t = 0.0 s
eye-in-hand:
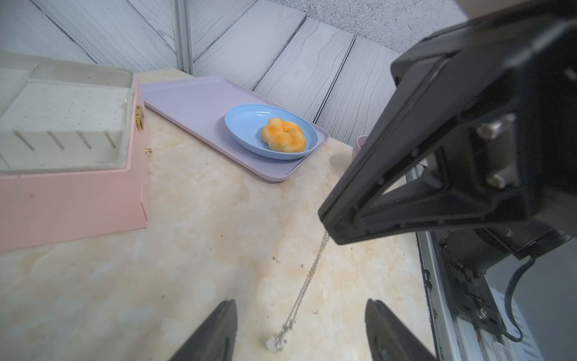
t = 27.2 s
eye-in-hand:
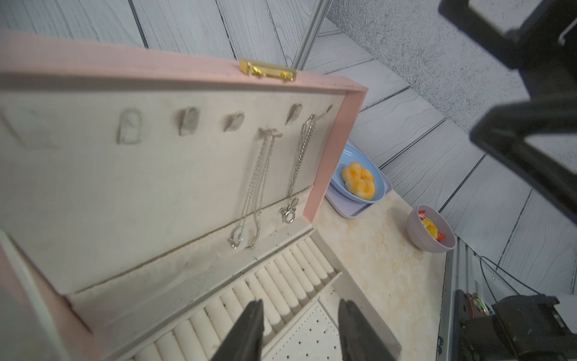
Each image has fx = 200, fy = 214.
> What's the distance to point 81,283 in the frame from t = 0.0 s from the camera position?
approximately 17.3 centimeters
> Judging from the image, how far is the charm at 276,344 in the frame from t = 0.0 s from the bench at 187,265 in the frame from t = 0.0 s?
approximately 11.3 centimeters
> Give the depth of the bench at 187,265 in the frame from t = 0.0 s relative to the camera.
approximately 20.7 centimeters
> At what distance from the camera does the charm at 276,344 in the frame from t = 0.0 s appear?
approximately 18.4 centimeters
